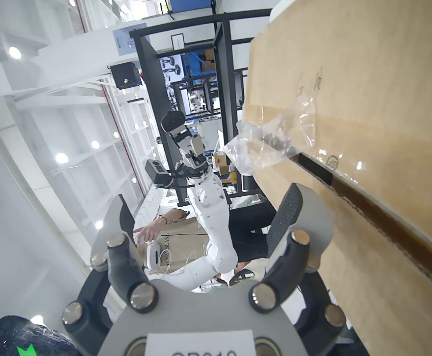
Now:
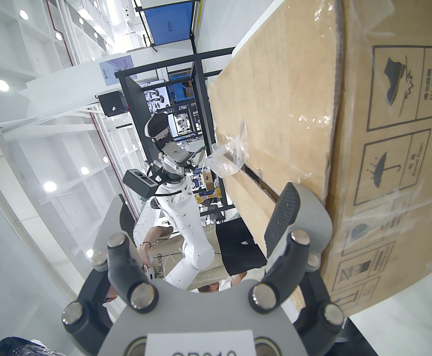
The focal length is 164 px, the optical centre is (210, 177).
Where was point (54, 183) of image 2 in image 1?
[65, 155]
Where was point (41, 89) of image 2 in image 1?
[53, 57]
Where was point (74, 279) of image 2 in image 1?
[83, 249]
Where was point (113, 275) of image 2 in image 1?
on the gripper
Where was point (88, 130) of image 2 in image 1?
[99, 104]
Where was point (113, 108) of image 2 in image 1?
[125, 81]
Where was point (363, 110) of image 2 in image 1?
out of view
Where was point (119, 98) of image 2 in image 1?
[132, 70]
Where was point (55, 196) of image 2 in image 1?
[66, 168]
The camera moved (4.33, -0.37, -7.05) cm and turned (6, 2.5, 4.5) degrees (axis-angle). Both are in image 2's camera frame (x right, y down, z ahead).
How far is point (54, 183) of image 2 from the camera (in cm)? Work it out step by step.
Same point in image 1: (65, 155)
Lens distortion: too large to triangulate
Depth ≈ 360.4 cm
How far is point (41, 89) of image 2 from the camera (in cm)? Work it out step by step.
Same point in image 1: (53, 57)
Lens distortion: too large to triangulate
Depth ≈ 301.4 cm
